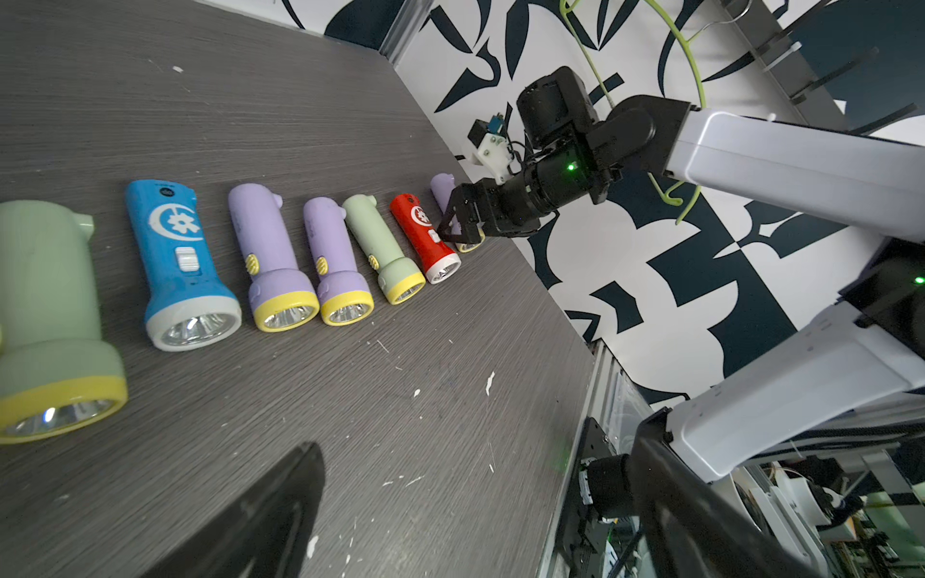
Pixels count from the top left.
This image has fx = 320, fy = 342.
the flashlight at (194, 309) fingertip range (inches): 8
